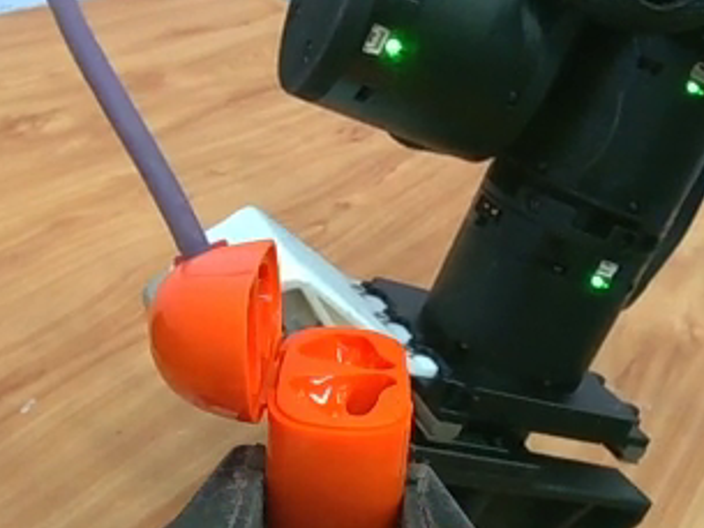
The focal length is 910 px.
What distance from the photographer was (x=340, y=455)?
116mm

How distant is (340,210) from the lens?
22.60 inches

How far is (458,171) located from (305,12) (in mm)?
424

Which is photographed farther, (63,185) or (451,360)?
(63,185)

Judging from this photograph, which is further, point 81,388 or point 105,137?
point 105,137

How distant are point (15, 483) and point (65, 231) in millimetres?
183

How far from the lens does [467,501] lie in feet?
0.879

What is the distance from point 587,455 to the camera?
406 millimetres

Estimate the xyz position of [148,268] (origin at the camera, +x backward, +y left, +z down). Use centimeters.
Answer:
(-48.1, 10.8, 0.3)

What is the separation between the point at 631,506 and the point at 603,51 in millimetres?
140

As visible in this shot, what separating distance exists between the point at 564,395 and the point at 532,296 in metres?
0.036

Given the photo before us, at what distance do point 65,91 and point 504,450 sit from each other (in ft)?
1.555

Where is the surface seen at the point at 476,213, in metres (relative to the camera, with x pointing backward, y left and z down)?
(-0.271, -0.037, -0.014)

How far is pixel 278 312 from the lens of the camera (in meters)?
0.135

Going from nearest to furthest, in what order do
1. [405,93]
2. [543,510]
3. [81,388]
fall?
[405,93], [543,510], [81,388]

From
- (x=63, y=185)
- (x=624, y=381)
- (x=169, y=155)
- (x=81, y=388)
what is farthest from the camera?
(x=169, y=155)

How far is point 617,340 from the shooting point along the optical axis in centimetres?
51.9

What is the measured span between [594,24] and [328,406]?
0.159 metres

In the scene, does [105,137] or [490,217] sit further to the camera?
[105,137]

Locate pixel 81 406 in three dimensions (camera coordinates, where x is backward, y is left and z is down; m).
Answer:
(-0.387, 0.118, 0.062)

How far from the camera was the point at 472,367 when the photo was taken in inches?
10.49

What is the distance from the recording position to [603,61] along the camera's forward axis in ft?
0.800

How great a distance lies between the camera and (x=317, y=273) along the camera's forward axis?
0.856ft
